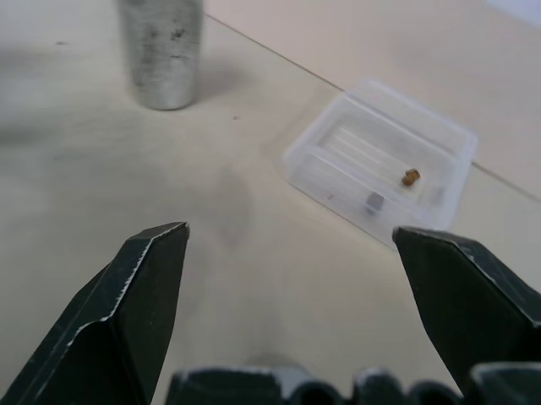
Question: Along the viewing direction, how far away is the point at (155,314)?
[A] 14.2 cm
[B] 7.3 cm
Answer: [B] 7.3 cm

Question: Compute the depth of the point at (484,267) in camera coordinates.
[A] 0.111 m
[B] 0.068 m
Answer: [B] 0.068 m

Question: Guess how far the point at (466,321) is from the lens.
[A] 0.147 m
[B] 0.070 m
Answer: [B] 0.070 m

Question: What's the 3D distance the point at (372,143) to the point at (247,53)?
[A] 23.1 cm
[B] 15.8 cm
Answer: [B] 15.8 cm

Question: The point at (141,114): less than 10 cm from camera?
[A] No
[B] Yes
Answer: [A] No

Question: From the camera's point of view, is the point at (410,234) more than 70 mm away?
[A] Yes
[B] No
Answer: [A] Yes

